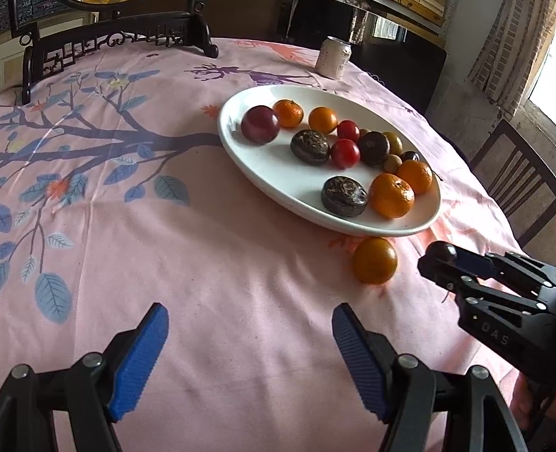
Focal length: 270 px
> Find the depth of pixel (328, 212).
It's 23.5 centimeters away.
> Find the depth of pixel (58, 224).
It's 16.5 centimeters away.
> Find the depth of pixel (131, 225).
It's 18.4 centimeters away.
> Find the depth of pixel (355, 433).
It's 12.9 centimeters away.
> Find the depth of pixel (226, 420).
It's 12.1 centimeters away.
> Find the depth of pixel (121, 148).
It's 23.5 centimeters away.
